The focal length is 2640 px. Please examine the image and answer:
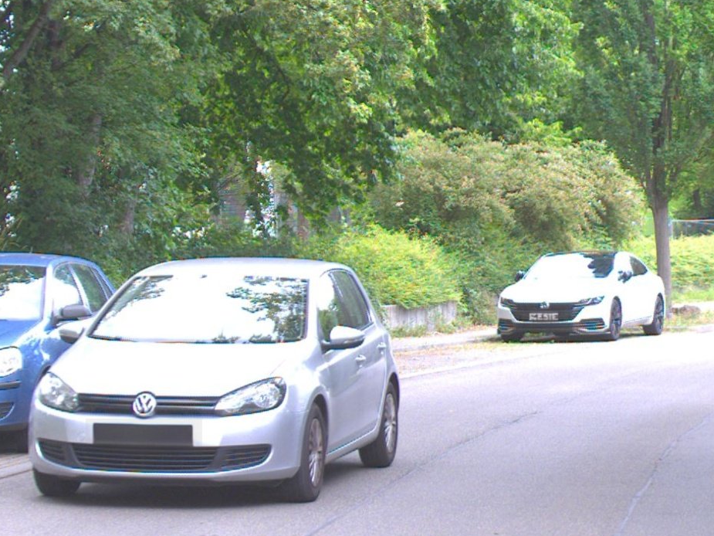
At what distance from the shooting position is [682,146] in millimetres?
47923

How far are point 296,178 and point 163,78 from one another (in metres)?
13.4

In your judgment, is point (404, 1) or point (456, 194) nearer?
point (404, 1)

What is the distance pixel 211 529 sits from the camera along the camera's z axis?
1466 centimetres

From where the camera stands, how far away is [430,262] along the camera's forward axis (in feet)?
143

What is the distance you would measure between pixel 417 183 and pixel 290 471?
2600 centimetres

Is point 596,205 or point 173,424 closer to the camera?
point 173,424

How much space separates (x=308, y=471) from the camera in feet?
52.7

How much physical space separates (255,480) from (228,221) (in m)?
26.9

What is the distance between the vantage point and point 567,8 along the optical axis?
3921cm

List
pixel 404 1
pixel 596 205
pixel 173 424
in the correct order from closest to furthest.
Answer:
pixel 173 424 → pixel 404 1 → pixel 596 205

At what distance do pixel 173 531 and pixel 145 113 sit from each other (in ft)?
54.0

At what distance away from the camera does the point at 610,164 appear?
55.3 metres

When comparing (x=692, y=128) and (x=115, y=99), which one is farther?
(x=692, y=128)

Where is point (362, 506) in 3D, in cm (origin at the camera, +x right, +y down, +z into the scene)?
(3, 145, 1617)

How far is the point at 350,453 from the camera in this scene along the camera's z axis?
16.7 metres

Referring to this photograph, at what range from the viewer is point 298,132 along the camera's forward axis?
42.3 m

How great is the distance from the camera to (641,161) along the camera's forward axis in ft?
160

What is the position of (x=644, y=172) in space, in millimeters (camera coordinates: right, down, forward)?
(5972, -1956, 54743)

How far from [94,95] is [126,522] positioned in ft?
54.1

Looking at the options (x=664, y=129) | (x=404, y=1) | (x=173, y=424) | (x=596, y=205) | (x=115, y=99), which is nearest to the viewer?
(x=173, y=424)

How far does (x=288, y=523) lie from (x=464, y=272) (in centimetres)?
2949

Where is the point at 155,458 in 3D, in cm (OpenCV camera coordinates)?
(-122, 115, 1607)
